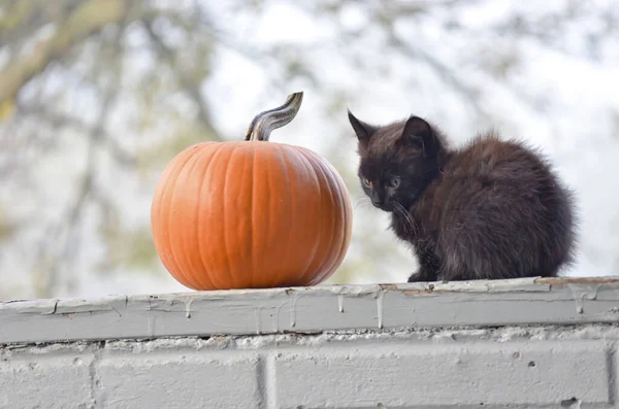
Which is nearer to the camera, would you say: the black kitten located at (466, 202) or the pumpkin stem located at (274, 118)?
the black kitten

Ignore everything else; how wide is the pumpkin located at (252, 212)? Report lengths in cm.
19.4 cm

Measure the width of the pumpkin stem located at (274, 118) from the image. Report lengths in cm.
2.2 cm

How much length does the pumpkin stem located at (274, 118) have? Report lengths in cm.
7.7 cm

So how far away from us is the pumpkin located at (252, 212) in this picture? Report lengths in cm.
104.2 cm

